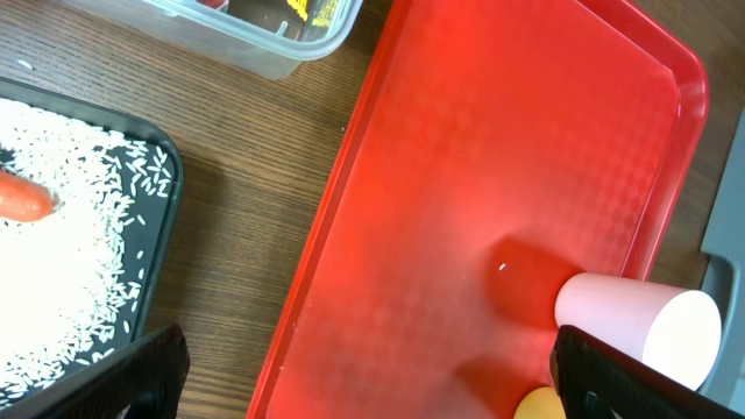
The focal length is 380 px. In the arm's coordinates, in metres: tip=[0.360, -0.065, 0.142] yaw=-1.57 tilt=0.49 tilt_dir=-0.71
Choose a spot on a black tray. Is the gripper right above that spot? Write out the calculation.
Black tray: pixel (146, 238)
Spot straight below the gripper: (291, 241)
Offset right in the image ≈ -0.081 m
Offset up in the image ≈ 0.006 m
Image right, in the arm's axes = (cos(yaw), sin(yaw)) = (cos(-1.57), sin(-1.57)) = (0.001, -1.000)
Image up, in the arm's axes = (-sin(yaw), cos(yaw)) = (1.000, 0.001)
Move = offset right · image right + offset up · image up = -0.081 · (0.001, -1.000) + 0.006 · (1.000, 0.001) = (0.006, 0.081) m
New position = tip + move = (0.360, -0.065) + (0.006, 0.081) = (0.366, 0.016) m
Distance to move = √(0.006² + 0.081²) = 0.081 m
Lined up (within 0.02 m)? 0.081 ≥ 0.02, so no
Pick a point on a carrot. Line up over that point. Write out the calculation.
Carrot: pixel (27, 204)
Spot straight below the gripper: (291, 241)
Offset right in the image ≈ -0.126 m
Offset up in the image ≈ 0.027 m
Image right, in the arm's axes = (cos(yaw), sin(yaw)) = (cos(-1.57), sin(-1.57)) = (0.001, -1.000)
Image up, in the arm's axes = (-sin(yaw), cos(yaw)) = (1.000, 0.001)
Move = offset right · image right + offset up · image up = -0.126 · (0.001, -1.000) + 0.027 · (1.000, 0.001) = (0.027, 0.126) m
New position = tip + move = (0.360, -0.065) + (0.027, 0.126) = (0.387, 0.061) m
Distance to move = √(0.027² + 0.126²) = 0.129 m
Lined up before moving (within 0.02 m)? 0.129 ≥ 0.02, so no
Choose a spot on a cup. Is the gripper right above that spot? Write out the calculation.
Cup: pixel (655, 320)
Spot straight below the gripper: (291, 241)
Offset right in the image ≈ 0.213 m
Offset up in the image ≈ -0.046 m
Image right, in the arm's axes = (cos(yaw), sin(yaw)) = (cos(-1.57), sin(-1.57)) = (0.001, -1.000)
Image up, in the arm's axes = (-sin(yaw), cos(yaw)) = (1.000, 0.001)
Move = offset right · image right + offset up · image up = 0.213 · (0.001, -1.000) + (-0.046) · (1.000, 0.001) = (-0.046, -0.213) m
New position = tip + move = (0.360, -0.065) + (-0.046, -0.213) = (0.314, -0.278) m
Distance to move = √((-0.046)² + (-0.213)²) = 0.218 m
Lined up (within 0.02 m)? 0.218 ≥ 0.02, so no
